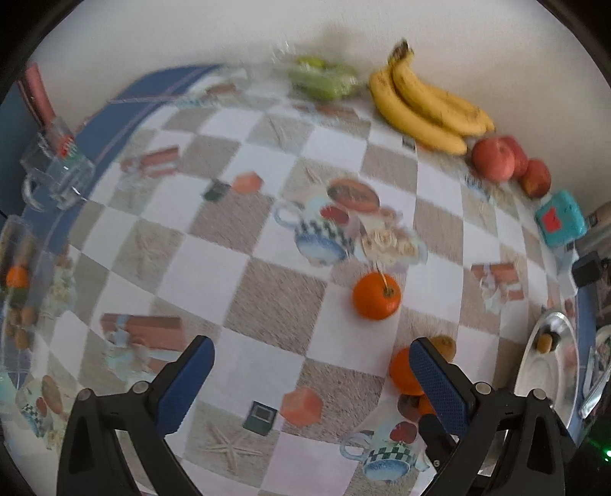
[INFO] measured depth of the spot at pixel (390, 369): 0.157 meters
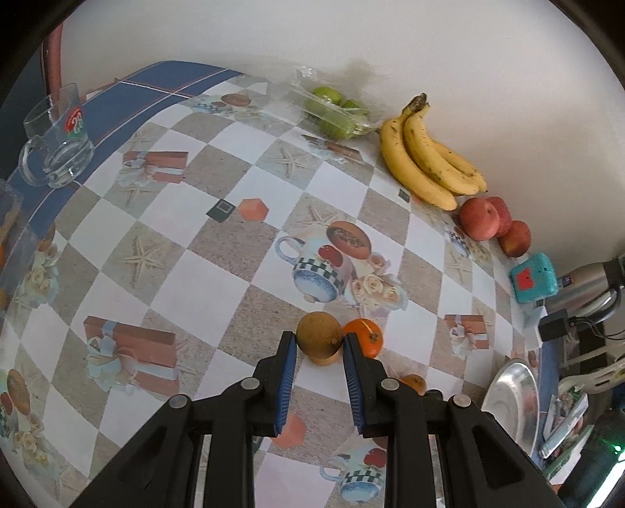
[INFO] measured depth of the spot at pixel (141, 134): 0.209 meters
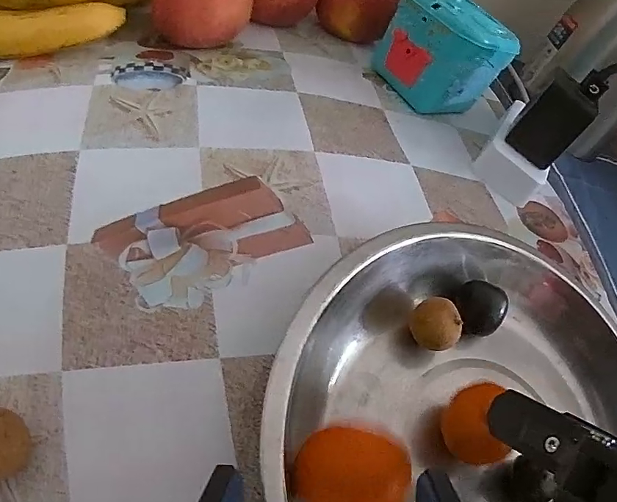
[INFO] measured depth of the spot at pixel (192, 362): 0.174 meters
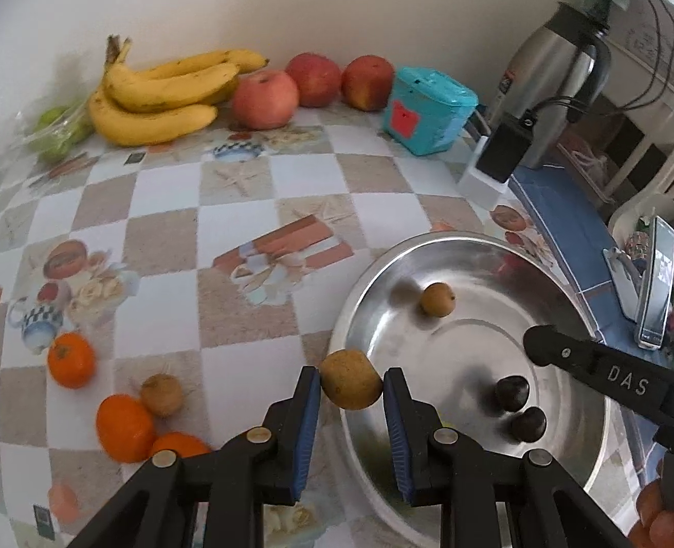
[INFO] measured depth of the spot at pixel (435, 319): 0.225 meters
